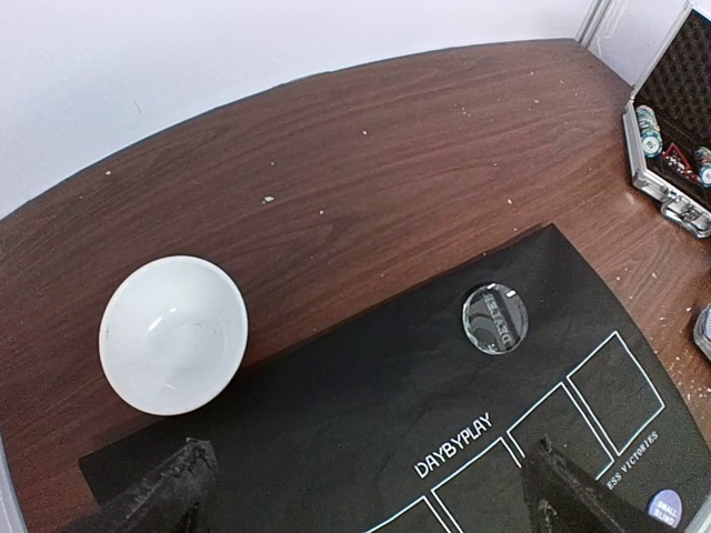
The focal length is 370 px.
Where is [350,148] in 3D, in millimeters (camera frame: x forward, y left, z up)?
(391, 17, 141)

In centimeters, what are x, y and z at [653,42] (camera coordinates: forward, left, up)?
(49.3, -58.0, 47.3)

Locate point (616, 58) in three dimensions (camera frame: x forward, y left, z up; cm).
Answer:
(59.2, -54.5, 47.8)

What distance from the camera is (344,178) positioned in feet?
1.217

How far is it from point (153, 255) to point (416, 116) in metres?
0.335

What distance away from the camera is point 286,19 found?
36.5 centimetres

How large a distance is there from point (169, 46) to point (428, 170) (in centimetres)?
32.3

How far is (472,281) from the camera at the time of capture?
0.322 m

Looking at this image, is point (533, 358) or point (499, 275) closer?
point (533, 358)

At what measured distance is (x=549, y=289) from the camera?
32.2 cm

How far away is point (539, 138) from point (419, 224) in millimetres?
235

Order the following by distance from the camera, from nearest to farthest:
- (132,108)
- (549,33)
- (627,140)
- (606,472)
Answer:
(606,472)
(132,108)
(627,140)
(549,33)

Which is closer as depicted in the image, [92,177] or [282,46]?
[92,177]

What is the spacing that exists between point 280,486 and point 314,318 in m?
0.138

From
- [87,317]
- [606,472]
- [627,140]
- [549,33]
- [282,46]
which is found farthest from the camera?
[549,33]

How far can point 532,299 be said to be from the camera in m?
0.317

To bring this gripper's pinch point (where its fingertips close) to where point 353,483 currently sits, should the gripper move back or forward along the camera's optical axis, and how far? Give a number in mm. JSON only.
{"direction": "forward", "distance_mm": 149}

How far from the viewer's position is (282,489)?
0.773ft

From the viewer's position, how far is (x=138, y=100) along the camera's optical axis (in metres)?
0.348

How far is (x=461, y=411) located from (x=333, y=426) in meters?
0.099

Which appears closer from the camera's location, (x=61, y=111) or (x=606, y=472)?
(x=606, y=472)

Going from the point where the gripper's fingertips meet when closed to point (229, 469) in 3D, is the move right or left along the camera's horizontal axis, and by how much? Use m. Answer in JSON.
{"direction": "left", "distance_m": 0.102}

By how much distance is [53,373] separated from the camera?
0.255 meters

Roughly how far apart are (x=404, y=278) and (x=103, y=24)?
40.1cm

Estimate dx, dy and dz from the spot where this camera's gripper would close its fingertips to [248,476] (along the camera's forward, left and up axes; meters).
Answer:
(0.143, 0.087, -0.093)

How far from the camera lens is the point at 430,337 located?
298mm

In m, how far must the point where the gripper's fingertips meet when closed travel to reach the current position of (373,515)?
0.184
